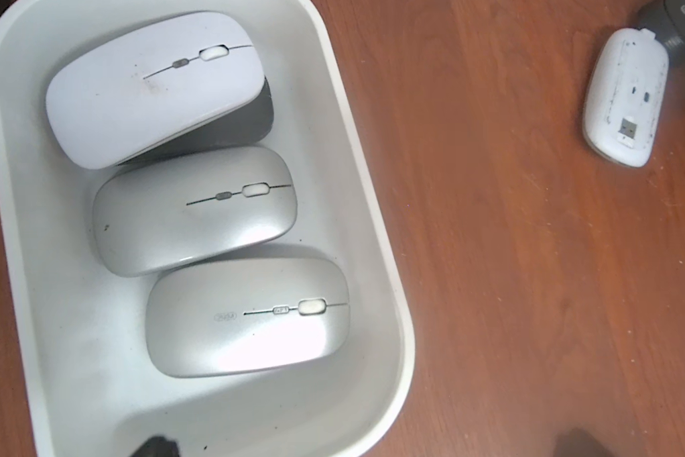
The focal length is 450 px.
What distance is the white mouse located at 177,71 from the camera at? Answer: approximately 238 mm
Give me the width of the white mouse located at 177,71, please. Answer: approximately 58 mm
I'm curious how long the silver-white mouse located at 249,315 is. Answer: approximately 109 mm
